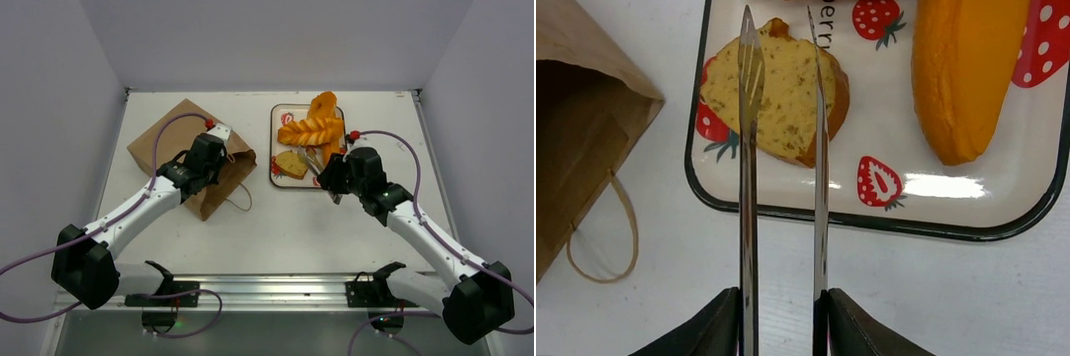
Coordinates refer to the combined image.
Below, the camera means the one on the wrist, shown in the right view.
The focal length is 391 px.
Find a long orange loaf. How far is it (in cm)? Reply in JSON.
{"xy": [966, 69], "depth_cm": 20.8}
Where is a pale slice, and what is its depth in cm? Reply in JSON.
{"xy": [783, 107], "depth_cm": 27.8}
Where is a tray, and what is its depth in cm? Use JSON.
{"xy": [887, 228], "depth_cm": 26.2}
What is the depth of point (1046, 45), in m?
0.233
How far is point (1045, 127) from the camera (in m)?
0.232
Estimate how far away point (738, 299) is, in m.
0.135
